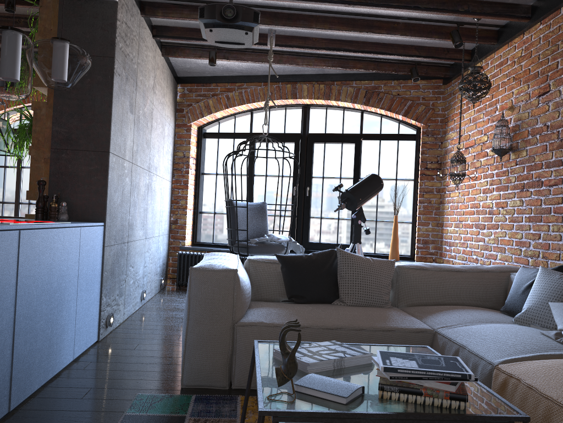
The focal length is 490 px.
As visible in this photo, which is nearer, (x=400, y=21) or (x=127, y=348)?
(x=127, y=348)

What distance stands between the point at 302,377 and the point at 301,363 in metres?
0.09

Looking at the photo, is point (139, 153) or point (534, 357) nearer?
point (534, 357)

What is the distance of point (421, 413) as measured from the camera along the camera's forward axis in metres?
1.34

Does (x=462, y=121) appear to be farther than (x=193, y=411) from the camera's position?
Yes

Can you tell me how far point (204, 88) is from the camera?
633 centimetres

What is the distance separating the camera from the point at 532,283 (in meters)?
2.92

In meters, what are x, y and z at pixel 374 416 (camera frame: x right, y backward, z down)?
(0.25, -1.32, 0.55)

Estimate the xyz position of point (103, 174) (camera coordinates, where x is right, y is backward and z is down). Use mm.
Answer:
(-1257, -3447, -285)

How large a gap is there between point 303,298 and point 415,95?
139 inches

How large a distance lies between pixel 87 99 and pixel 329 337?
2.34 metres

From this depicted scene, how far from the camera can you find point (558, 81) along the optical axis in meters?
3.54

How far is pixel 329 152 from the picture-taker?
1727 inches

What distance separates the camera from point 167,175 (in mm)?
5950

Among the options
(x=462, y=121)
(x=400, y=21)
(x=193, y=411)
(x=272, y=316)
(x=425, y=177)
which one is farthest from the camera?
(x=425, y=177)

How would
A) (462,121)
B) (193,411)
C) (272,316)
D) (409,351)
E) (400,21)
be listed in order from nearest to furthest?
1. (409,351)
2. (193,411)
3. (272,316)
4. (400,21)
5. (462,121)

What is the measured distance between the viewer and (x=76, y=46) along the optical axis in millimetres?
2921

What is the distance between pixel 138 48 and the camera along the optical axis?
413 centimetres

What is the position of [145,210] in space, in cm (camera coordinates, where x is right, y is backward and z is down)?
(-133, -479, -4)

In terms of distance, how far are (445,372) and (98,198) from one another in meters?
2.74

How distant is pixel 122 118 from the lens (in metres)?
3.75

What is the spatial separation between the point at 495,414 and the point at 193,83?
18.8ft

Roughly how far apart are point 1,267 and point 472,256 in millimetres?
4084
